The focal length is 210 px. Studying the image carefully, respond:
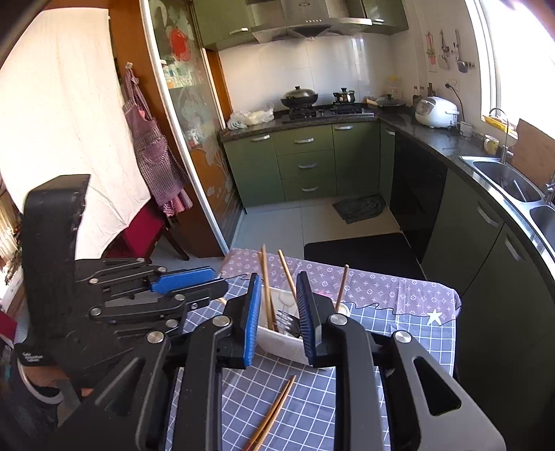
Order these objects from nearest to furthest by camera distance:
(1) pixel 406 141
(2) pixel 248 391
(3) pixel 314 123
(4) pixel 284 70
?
(2) pixel 248 391 → (1) pixel 406 141 → (3) pixel 314 123 → (4) pixel 284 70

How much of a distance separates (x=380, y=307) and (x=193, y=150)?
1296mm

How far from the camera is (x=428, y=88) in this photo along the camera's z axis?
1089 millimetres

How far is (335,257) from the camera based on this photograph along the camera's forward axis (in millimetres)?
1449

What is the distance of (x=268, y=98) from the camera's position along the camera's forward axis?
1797 mm

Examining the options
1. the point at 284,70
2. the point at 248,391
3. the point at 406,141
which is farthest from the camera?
the point at 284,70

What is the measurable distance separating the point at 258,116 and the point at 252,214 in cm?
92.8

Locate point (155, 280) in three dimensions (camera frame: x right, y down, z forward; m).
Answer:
(-0.097, 0.042, 0.150)

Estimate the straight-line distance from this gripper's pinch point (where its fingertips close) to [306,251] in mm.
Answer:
1451

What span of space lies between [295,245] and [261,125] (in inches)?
40.35

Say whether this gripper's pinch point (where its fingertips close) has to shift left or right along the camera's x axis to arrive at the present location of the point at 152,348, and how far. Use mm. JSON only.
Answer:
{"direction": "left", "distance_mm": 45}

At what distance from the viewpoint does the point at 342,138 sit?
1518 millimetres

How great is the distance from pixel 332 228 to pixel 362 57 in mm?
1711

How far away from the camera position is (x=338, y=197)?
6.381 ft

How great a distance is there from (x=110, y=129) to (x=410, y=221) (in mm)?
1922

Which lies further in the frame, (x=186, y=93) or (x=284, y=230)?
(x=284, y=230)

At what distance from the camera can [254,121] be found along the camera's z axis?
66.07 inches

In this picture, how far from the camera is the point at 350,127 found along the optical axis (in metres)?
1.451

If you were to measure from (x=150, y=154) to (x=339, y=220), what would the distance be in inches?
58.97

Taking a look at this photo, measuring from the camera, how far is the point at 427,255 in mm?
1030

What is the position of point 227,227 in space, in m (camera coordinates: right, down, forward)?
(-0.378, -0.012, 1.652)

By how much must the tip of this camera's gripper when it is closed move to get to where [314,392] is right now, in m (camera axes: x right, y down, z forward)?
(0.066, 0.245, 0.157)

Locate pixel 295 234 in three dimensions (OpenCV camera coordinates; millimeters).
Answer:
(162, 46, 1726)

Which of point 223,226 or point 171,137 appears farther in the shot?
point 223,226

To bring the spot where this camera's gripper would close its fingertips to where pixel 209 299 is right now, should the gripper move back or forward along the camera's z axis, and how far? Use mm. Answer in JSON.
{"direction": "forward", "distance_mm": 32}

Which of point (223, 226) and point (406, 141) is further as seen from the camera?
point (223, 226)

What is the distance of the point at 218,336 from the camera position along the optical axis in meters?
0.070
